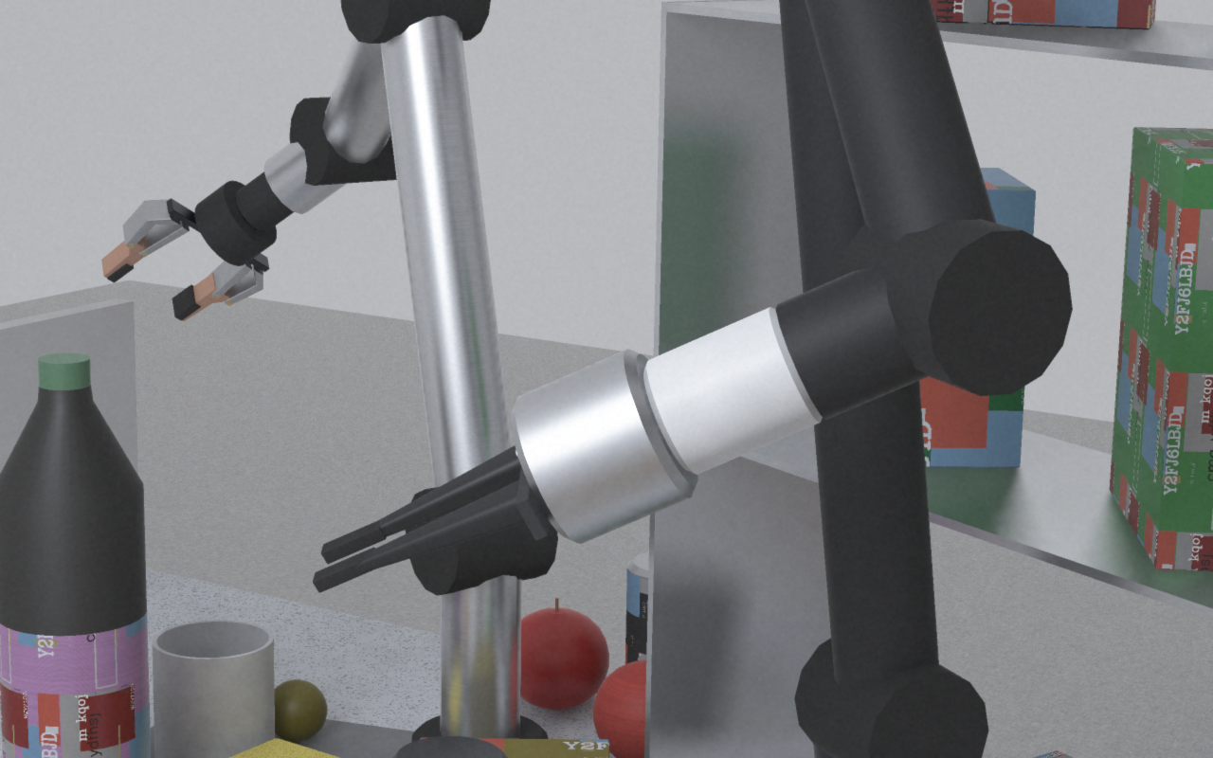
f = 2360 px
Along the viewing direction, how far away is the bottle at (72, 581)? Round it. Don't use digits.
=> One hundred thirty-seven centimetres.
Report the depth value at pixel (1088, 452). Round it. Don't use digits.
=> One hundred forty-one centimetres.
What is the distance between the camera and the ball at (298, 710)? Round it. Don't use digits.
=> One hundred sixty-two centimetres.
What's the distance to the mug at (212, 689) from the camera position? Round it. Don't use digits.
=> One hundred fifty-five centimetres.
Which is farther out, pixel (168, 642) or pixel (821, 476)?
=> Pixel (168, 642).
